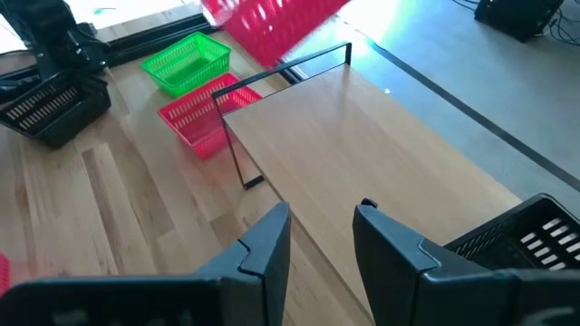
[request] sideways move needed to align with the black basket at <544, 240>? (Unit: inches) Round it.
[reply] right 8
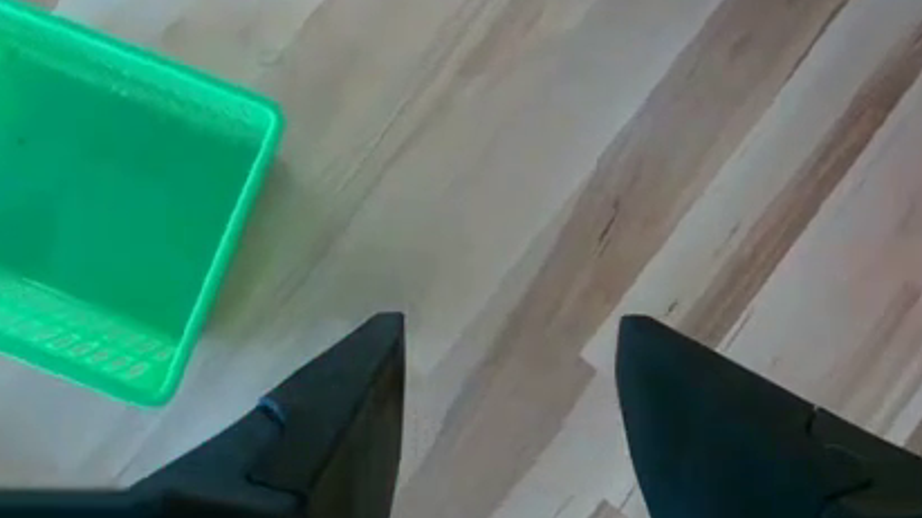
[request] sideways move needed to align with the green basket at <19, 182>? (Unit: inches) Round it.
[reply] left 8
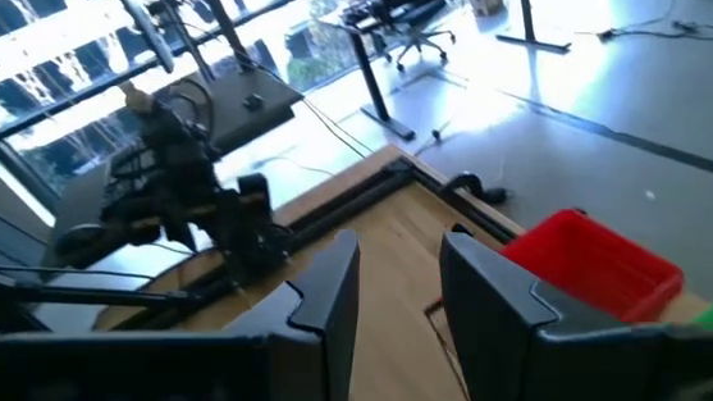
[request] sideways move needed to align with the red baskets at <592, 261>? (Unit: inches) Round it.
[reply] right 8
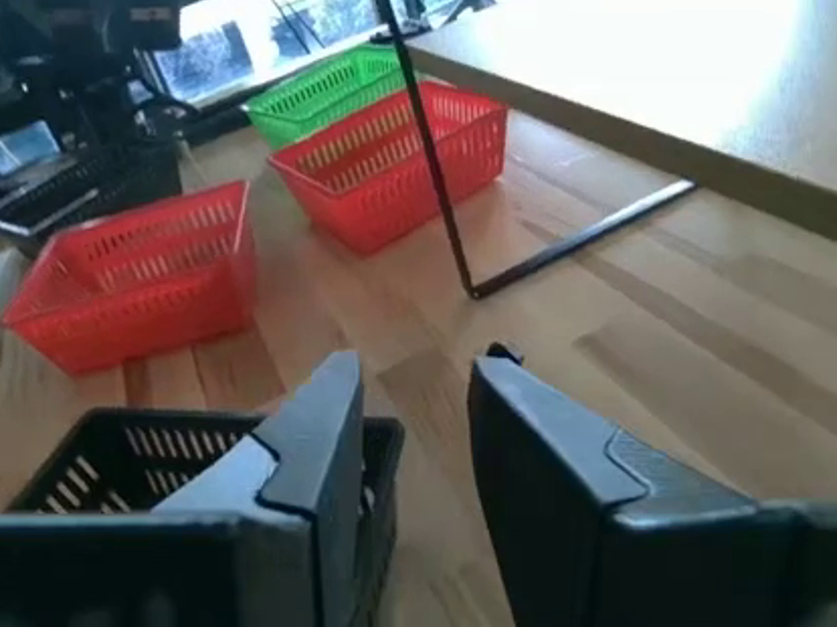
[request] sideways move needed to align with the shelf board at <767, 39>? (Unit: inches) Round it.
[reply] right 5
